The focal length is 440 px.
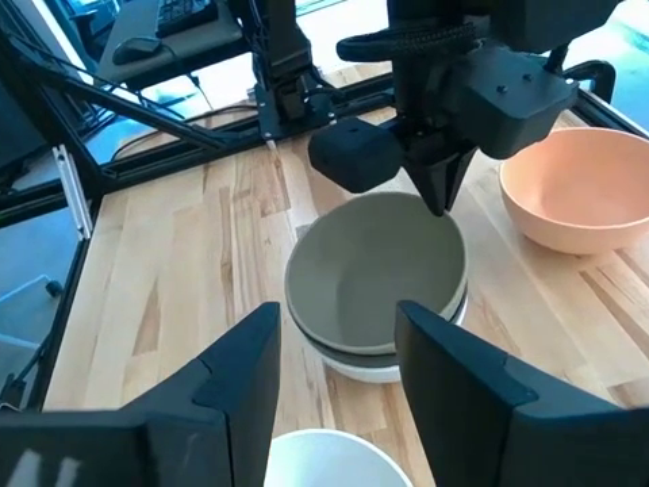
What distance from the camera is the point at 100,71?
982 mm

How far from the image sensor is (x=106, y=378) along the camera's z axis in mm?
479

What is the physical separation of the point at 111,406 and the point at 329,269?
28.6 centimetres

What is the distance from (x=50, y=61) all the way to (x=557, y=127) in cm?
71.6

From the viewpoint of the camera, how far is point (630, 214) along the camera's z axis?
0.451 metres

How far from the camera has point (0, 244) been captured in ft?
7.301

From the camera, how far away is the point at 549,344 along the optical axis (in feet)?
1.327

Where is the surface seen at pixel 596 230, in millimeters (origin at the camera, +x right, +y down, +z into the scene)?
(236, -11, 392)

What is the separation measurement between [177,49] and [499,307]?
916mm

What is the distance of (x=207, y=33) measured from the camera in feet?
3.355

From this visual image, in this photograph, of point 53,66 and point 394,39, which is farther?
point 53,66

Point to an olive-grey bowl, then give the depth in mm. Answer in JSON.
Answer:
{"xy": [375, 276], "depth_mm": 376}

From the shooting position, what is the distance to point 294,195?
2.070ft

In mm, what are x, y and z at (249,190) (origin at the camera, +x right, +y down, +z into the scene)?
(-115, -81, 663)

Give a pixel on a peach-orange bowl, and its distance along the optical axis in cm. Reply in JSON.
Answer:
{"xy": [591, 188], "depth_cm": 48.6}

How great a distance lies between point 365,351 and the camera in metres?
0.311

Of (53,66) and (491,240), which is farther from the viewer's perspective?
(53,66)

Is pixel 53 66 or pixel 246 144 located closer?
pixel 53 66

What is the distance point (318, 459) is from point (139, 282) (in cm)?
36.6
